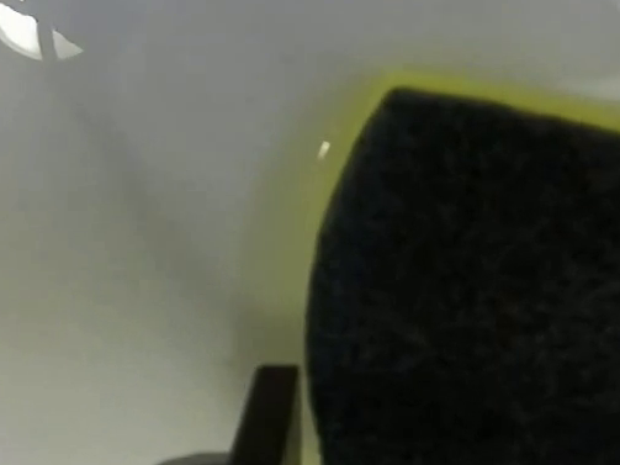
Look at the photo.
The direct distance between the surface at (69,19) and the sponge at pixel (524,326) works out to 9.0 cm.
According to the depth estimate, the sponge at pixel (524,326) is 14.9 cm from the camera.
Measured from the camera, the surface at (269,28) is 15.4 cm away.
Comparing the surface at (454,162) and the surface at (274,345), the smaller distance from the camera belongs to the surface at (454,162).
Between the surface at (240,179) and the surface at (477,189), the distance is 4.2 cm.
